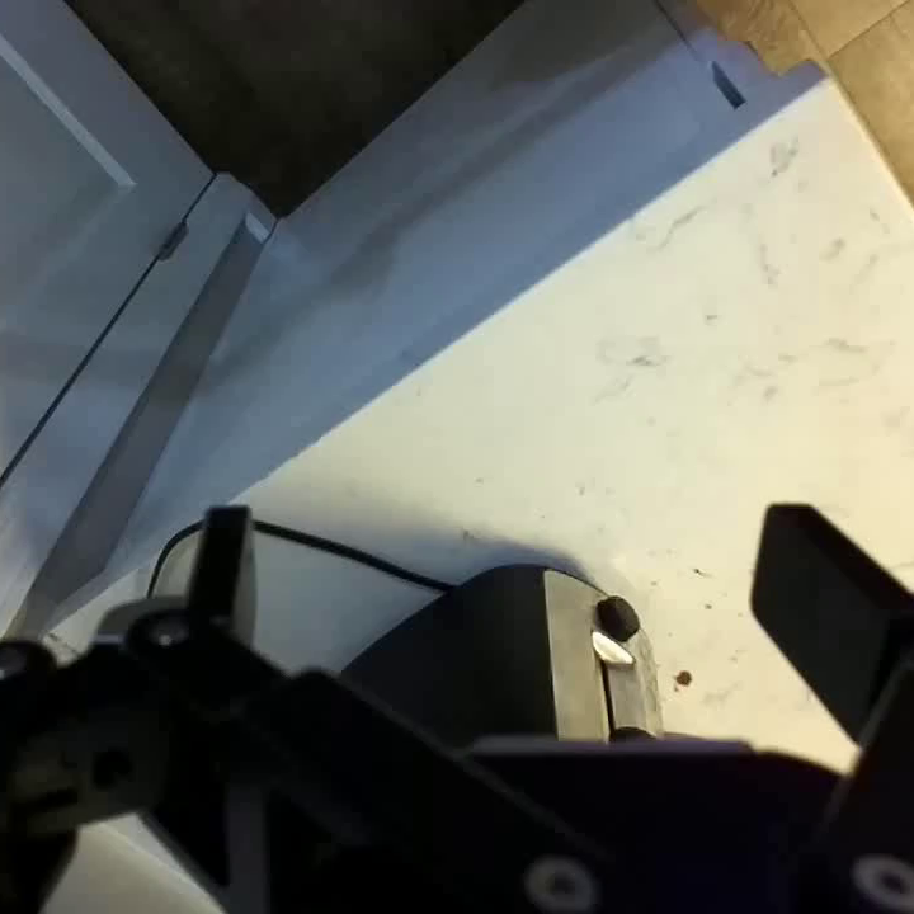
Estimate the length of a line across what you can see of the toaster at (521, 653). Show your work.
Real span: about 20.2 cm
Opposite edges: (354, 659), (651, 649)
Apparent span = sqrt((651 - 354)^2 + (659 - 649)^2) = 297 px
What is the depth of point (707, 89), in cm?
55.5
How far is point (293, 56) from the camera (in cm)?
135.8
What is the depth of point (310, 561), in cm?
65.0
